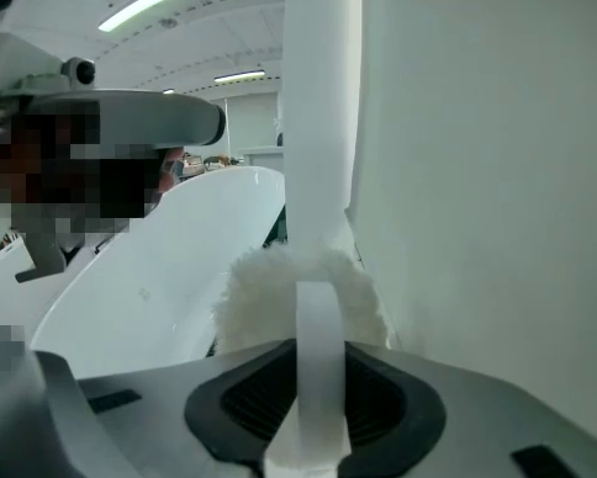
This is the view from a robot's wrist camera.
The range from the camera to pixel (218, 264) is 90.4 cm.
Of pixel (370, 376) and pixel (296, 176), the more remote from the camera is pixel (296, 176).
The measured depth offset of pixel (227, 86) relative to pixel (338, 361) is 352.6 cm.
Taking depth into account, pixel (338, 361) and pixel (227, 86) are 532.3 cm apart.
